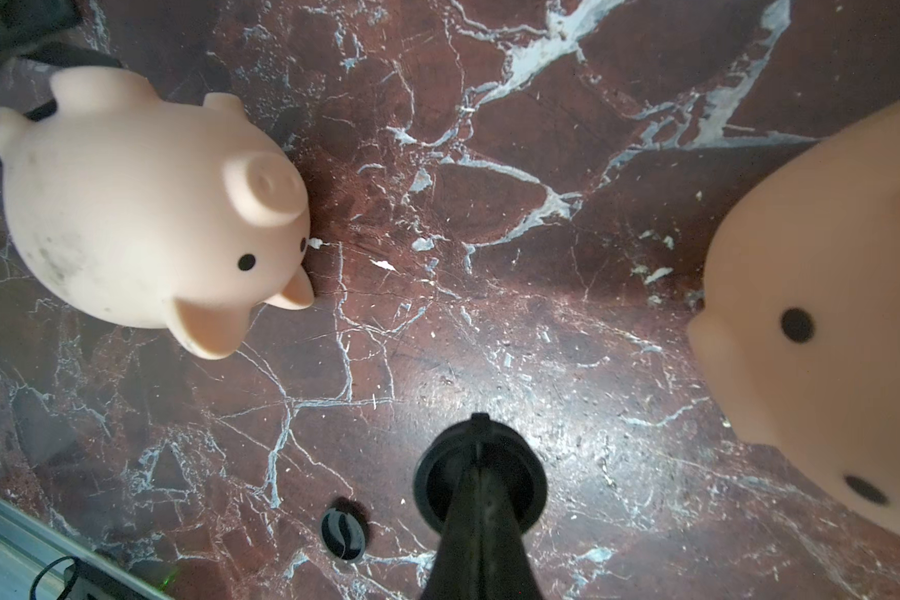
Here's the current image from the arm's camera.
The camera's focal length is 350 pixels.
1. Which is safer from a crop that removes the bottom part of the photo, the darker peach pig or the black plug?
The darker peach pig.
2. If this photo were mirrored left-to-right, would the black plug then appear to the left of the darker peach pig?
No.
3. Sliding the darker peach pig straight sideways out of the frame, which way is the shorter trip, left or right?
Right.
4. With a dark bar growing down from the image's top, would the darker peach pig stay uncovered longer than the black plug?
No.
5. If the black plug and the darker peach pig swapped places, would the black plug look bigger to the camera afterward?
Yes.
